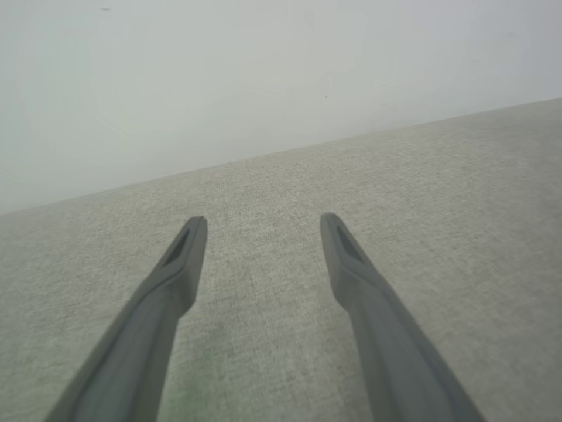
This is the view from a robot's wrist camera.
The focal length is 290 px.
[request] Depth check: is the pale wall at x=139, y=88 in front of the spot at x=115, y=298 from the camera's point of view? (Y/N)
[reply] N.
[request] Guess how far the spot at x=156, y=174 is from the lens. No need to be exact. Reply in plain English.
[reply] 0.45 m, roughly.
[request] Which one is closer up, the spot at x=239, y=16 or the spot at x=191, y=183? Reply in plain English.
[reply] The spot at x=191, y=183, by the look of it.
